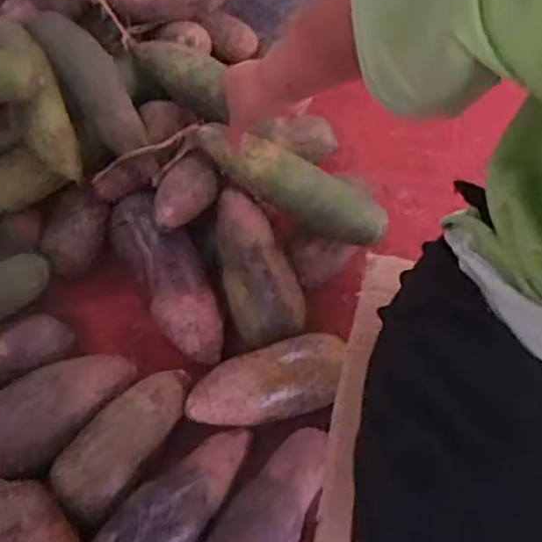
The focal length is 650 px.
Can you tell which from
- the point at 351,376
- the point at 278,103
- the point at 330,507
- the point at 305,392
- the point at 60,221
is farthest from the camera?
the point at 60,221

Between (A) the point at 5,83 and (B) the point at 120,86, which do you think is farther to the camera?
(B) the point at 120,86

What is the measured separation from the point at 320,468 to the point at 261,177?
0.29 m

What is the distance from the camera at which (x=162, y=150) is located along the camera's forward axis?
690 mm

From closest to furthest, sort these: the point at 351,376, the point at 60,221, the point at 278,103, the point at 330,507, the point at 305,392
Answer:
the point at 330,507, the point at 351,376, the point at 278,103, the point at 305,392, the point at 60,221

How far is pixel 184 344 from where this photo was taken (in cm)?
64.9

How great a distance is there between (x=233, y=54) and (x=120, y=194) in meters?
0.34

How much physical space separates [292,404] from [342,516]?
0.710 feet

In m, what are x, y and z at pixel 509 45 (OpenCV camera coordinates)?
(0.070, -0.066, 0.210)

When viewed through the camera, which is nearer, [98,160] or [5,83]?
[5,83]

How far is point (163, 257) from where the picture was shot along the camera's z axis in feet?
2.22

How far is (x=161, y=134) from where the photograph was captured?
72.9 cm

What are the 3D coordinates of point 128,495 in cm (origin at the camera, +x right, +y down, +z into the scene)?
(-12.8, 20.1, 56.3)

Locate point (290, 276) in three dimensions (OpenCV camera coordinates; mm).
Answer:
(18, 7, 682)

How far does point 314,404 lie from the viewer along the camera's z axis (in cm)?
64.3

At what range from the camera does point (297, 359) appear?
0.64m

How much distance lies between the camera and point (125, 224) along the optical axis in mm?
711

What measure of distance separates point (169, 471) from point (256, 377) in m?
0.12

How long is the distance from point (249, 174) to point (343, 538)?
0.37 metres

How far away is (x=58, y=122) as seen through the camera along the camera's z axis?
26.24 inches

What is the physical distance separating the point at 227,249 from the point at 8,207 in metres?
0.25

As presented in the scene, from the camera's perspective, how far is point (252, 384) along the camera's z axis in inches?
24.41
